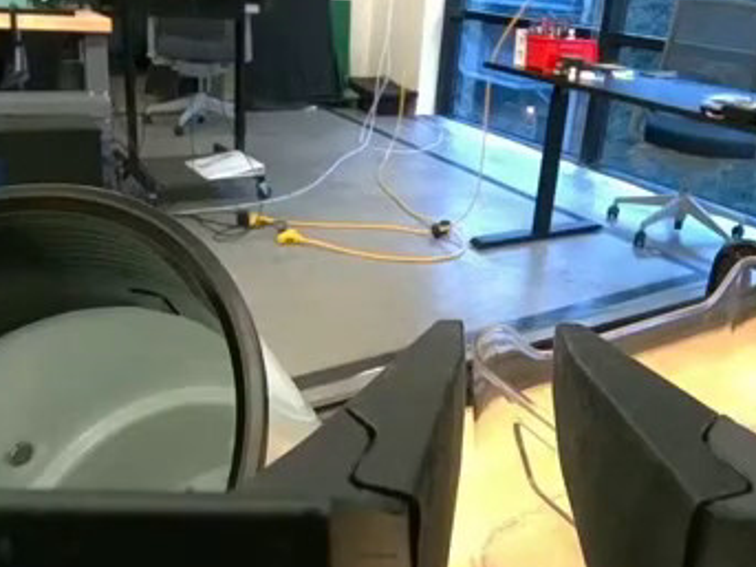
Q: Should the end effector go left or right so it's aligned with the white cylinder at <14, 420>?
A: left
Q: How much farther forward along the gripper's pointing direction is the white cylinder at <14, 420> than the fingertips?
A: ~39 millimeters
